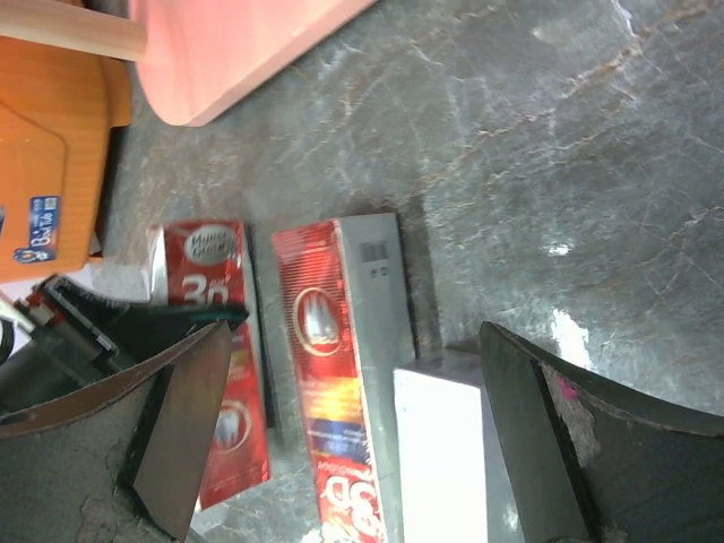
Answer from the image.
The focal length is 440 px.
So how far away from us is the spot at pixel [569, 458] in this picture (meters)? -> 0.087
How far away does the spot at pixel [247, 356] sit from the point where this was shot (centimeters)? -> 32.1
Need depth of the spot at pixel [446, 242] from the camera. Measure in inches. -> 8.3
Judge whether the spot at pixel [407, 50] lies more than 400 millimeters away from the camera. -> no
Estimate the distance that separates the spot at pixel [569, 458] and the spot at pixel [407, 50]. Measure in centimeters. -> 19.1
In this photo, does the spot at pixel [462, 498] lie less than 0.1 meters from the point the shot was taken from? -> no
